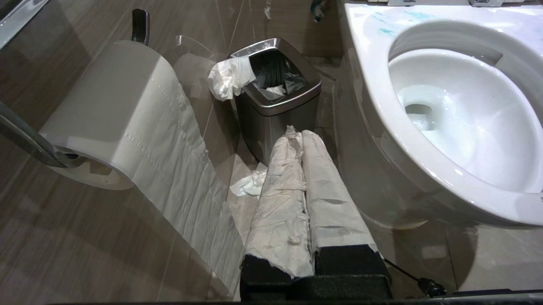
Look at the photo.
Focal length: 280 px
### Which side of the frame should the arm head for if it wants to avoid the toilet roll near 121,122: left or right?
right

### With a gradient filter shading the lower part of the frame, which of the toilet roll near 121,122 or the tissue near 230,74 receives heavier shading?
the toilet roll

### Suppose you trimmed away the left half of the picture. Would most of the toilet roll near 121,122 remain?
no

### To make the tissue near 230,74 as far from the camera as the toilet roll near 121,122, which way would the tissue near 230,74 need to move, toward the camera or away from the camera?
toward the camera

